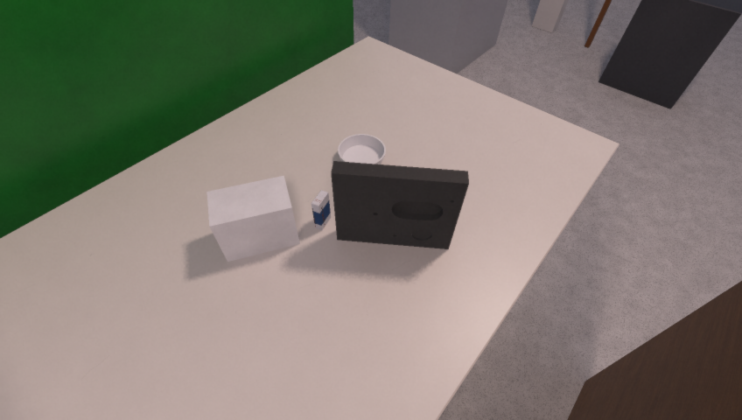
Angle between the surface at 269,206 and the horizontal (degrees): 0
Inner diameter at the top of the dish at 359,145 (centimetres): 8.0
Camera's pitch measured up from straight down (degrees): 39
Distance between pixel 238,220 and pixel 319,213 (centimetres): 11.6
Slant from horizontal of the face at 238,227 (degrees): 90
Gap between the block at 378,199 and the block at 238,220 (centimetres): 5.6
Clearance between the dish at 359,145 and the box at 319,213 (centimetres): 10.2
